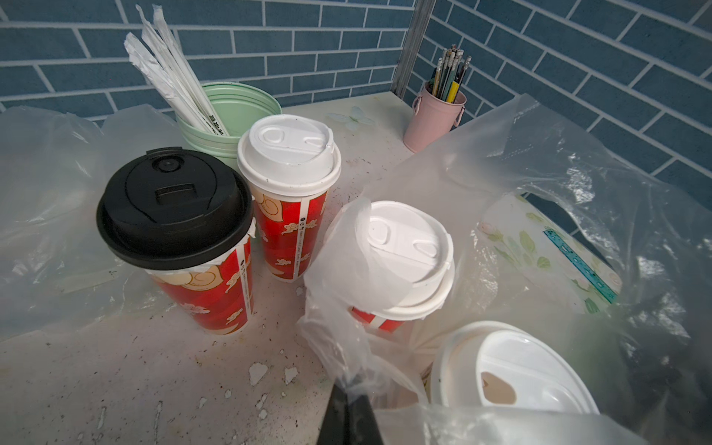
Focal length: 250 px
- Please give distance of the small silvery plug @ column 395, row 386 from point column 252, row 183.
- This photo doesn't show any small silvery plug.
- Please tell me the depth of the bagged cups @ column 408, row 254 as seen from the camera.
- 0.145 m.
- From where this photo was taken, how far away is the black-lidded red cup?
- 0.145 m.
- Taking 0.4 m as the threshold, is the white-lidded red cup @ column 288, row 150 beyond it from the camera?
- No.
